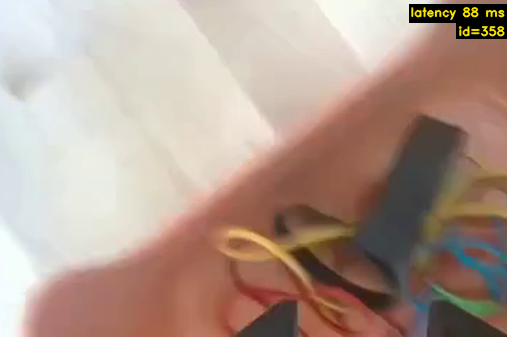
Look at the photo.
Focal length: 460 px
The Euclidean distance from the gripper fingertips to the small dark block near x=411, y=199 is 7.2 cm.
